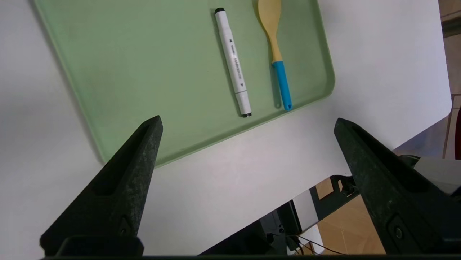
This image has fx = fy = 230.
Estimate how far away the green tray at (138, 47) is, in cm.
31.0
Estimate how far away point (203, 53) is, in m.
0.318
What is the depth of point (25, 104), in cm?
24.4
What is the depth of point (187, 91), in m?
0.311
